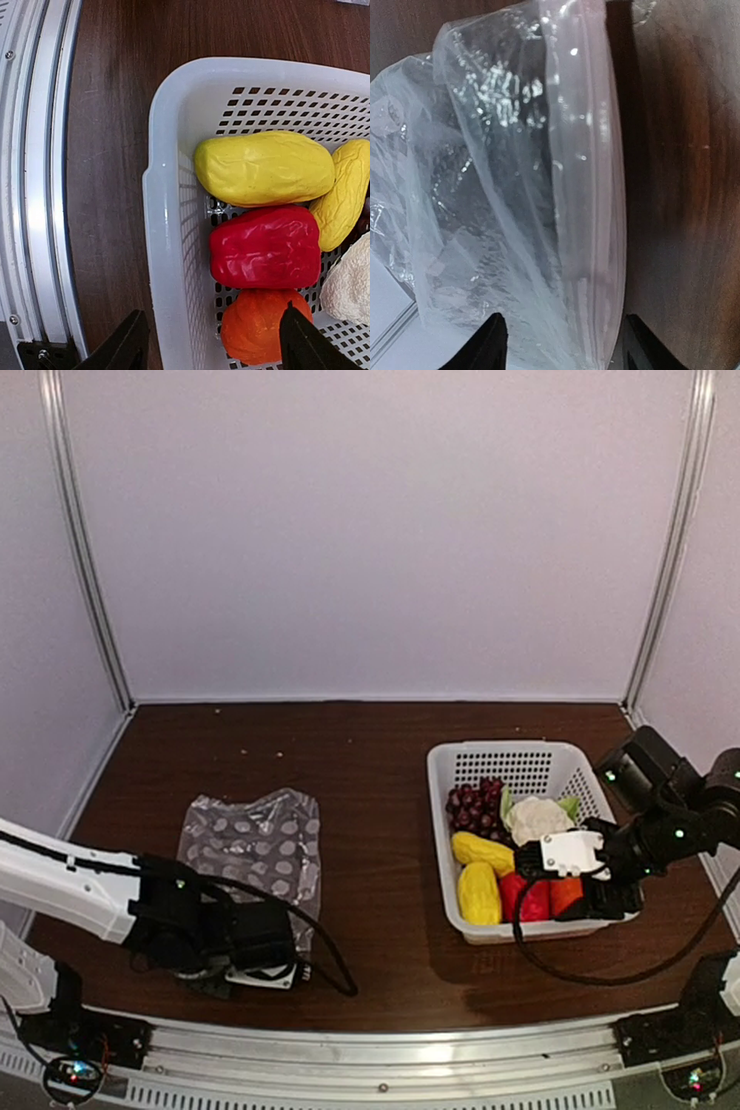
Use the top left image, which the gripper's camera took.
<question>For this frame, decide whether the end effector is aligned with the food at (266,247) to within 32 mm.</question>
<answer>No</answer>
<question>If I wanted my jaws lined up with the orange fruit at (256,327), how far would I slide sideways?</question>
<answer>Right 3.2 cm</answer>
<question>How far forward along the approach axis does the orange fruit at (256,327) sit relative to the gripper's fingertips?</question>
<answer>4.9 cm</answer>
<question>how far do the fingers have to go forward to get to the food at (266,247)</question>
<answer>8.1 cm</answer>
